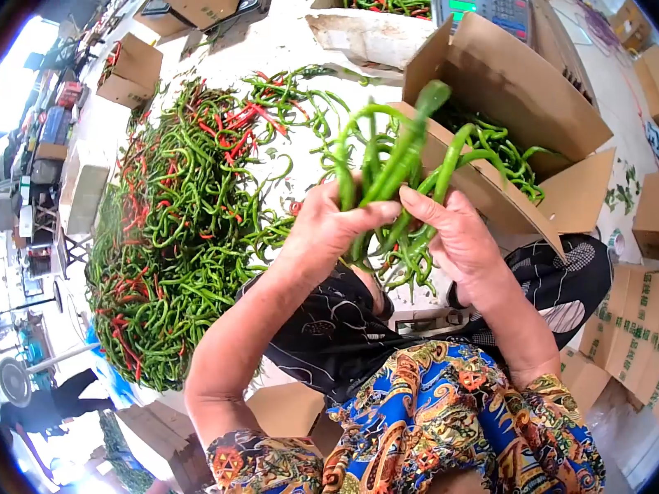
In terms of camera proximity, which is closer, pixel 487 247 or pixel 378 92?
pixel 487 247

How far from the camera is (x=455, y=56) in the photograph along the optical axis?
0.339 m

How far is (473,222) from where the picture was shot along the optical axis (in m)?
0.204

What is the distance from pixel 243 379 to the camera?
253 millimetres

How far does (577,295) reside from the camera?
223 mm

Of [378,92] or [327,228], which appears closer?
[327,228]

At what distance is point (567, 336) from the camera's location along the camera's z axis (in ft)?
0.835

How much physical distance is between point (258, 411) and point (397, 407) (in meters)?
0.551

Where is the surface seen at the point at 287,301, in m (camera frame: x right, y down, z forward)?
(-0.042, 0.054, 0.246)

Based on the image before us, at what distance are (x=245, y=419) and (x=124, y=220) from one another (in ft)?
2.782

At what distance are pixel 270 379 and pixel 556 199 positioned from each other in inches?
39.83

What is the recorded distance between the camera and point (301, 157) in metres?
0.721

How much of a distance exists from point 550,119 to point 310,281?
51.3 cm

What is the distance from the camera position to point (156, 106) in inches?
34.43

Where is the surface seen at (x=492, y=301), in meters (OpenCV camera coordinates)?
(0.175, 0.059, 0.227)

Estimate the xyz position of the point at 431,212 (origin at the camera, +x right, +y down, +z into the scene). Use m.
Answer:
(0.092, -0.032, 0.216)

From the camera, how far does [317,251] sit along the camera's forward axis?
225mm

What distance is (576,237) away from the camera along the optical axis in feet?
0.864

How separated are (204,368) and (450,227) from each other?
0.295 meters

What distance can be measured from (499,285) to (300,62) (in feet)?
2.878
